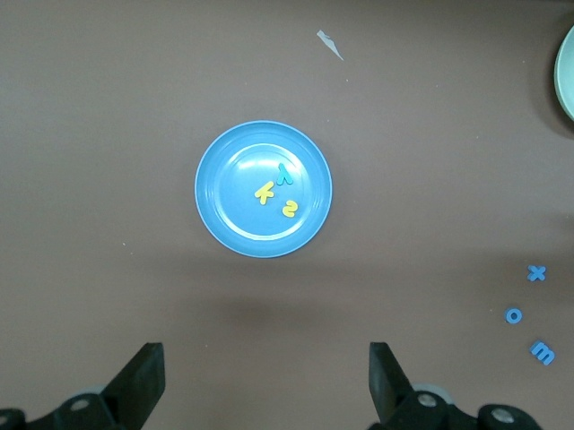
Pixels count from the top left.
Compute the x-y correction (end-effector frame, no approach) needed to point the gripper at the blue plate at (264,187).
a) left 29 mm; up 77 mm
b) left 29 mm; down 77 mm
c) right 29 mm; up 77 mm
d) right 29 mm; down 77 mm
a
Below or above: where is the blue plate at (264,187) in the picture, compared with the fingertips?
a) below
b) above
b
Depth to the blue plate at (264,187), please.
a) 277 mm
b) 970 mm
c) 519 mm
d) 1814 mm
c
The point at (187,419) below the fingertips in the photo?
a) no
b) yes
b
